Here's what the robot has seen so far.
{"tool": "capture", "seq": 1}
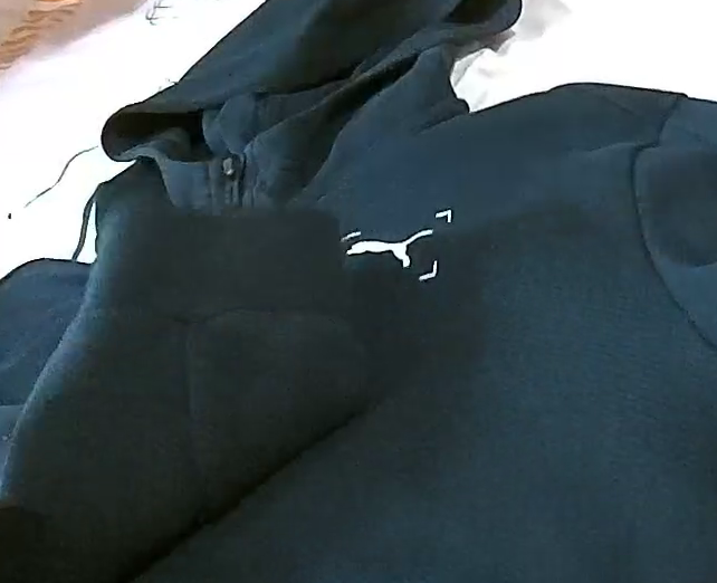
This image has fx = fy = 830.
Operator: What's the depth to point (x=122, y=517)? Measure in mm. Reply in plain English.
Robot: Estimated at 202 millimeters.
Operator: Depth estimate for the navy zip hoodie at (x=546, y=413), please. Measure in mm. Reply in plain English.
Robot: About 191 millimeters from the camera.
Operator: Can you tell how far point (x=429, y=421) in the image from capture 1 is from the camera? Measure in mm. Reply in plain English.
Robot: Somewhere near 211 millimeters.
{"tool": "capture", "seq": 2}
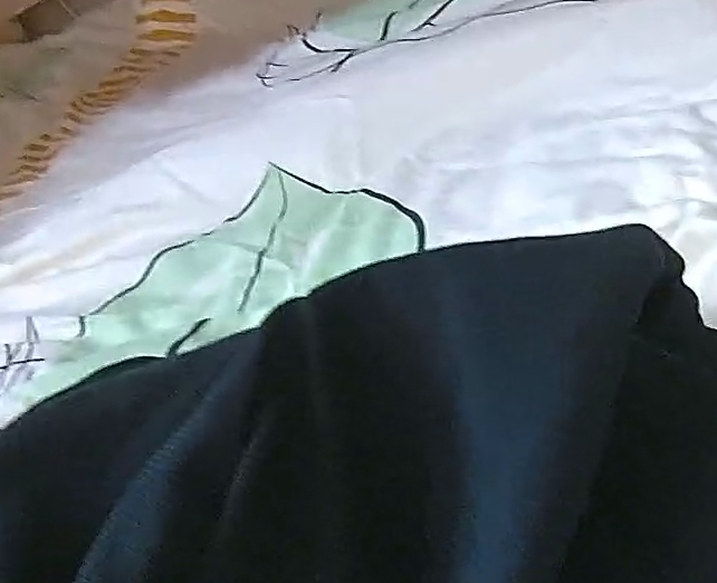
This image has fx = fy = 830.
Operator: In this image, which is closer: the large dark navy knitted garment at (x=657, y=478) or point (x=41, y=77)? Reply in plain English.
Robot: The large dark navy knitted garment at (x=657, y=478) is in front.
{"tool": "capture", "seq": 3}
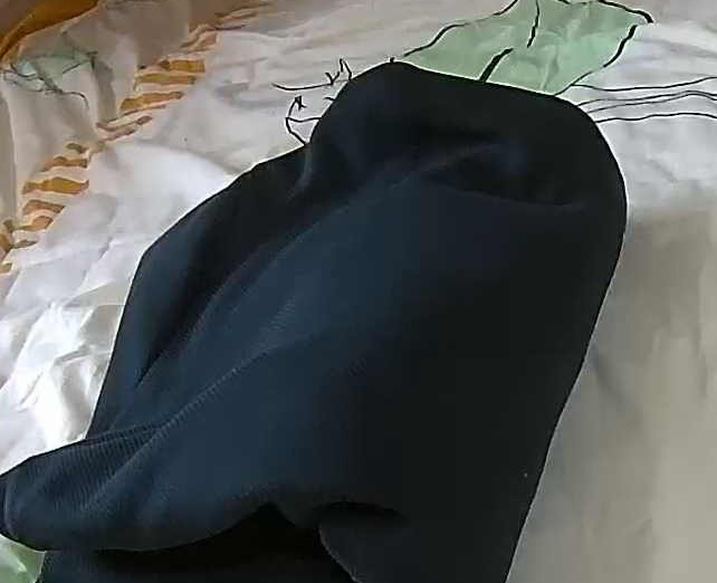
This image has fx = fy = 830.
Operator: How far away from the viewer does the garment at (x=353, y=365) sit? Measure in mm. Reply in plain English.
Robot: Close to 236 millimeters.
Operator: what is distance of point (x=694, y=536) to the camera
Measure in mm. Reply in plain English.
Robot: Depth: 217 millimeters.
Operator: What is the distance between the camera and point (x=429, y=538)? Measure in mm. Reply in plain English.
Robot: 202 millimeters from the camera.
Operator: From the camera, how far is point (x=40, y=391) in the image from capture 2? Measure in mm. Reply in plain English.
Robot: Approximately 386 millimeters.
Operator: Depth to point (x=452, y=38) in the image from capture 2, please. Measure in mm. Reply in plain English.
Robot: That's 533 millimeters.
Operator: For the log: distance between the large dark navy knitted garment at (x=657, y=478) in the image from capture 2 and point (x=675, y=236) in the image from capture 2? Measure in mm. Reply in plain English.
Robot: It's about 175 millimeters.
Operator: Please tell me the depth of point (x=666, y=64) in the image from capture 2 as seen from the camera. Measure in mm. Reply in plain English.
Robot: Point (x=666, y=64) in the image from capture 2 sits about 424 millimeters away.
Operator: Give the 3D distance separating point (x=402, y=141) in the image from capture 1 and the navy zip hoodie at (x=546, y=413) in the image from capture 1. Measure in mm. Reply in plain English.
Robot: About 164 millimeters.
